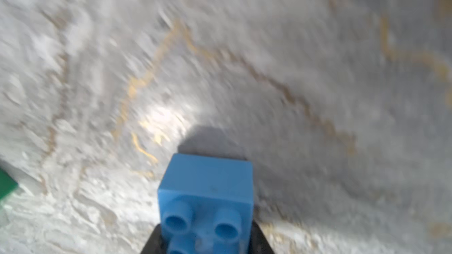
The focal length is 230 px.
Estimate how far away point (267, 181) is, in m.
0.093
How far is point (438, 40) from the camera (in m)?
0.065
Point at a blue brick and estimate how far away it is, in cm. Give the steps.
Position in the image: (205, 191)
Edge pixels: (162, 233), (249, 233)
Size in pixels = 249 − 162 = 87 px
Actual size ≈ 3.1 cm
Distance from the camera = focal length × actual size / size in pixels = 230 × 3.1 / 87 = 8.2 cm
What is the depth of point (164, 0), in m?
0.073
